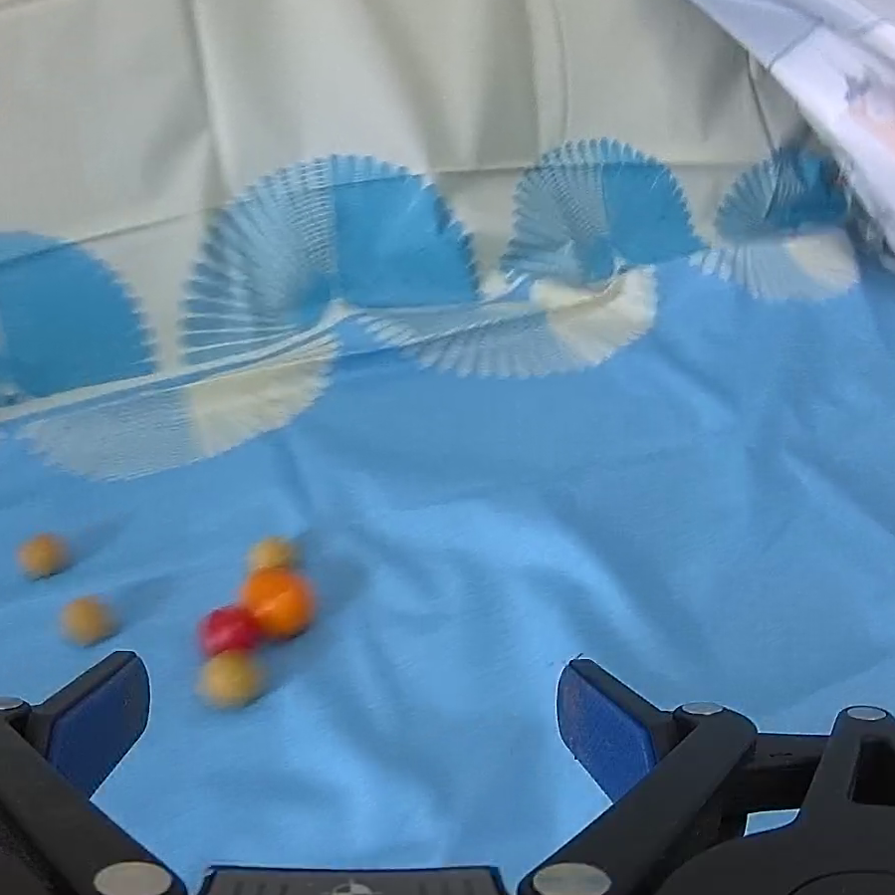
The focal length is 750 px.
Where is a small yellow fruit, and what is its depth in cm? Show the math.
Location: (232, 679)
Edge pixels: (199, 679), (262, 679)
Apparent span = 262 - 199 = 63 px
Physical span ~ 3.1 cm
Depth = focal length * physical span / apparent span = 750 * 3.1 / 63 = 36.9 cm
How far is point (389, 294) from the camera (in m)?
0.632
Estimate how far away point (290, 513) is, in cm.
45.8
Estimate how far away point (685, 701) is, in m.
0.308
